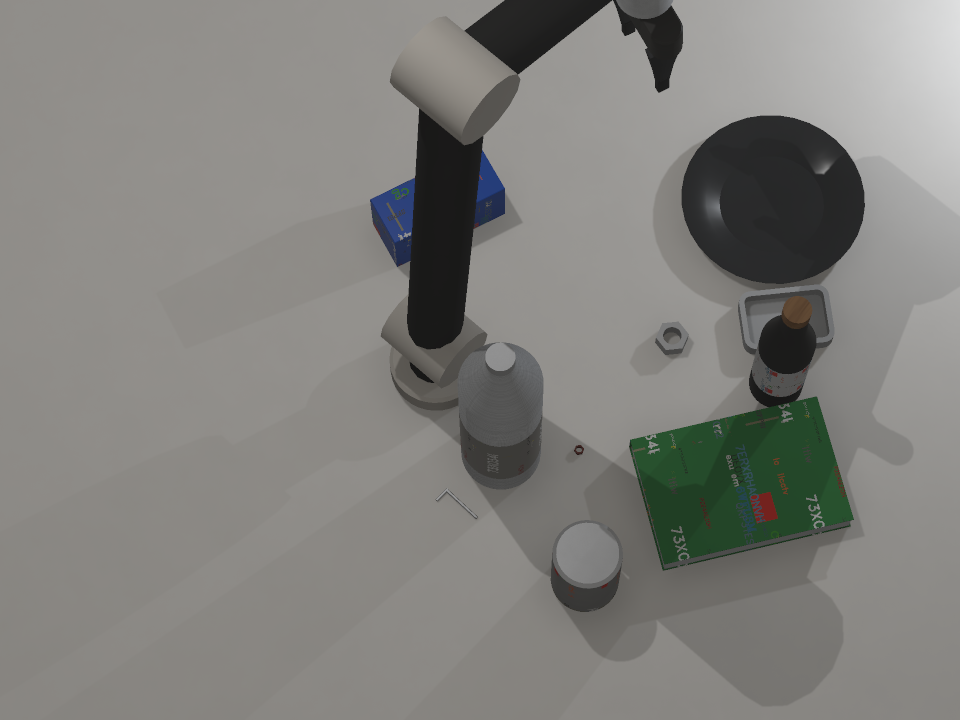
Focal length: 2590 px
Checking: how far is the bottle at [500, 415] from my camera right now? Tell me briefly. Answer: Estimated at 8.6 feet.
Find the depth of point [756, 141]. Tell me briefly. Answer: Depth: 9.8 feet.
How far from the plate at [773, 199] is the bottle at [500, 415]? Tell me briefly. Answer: Around 1.7 feet.
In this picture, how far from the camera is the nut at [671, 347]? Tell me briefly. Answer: 9.5 feet, roughly.
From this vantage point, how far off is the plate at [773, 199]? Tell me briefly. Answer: The plate at [773, 199] sits about 9.7 feet away.
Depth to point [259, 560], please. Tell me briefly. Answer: About 9.3 feet.
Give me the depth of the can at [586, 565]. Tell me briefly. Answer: I'd say 8.9 feet.
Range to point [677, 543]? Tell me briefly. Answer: Its depth is about 9.2 feet.
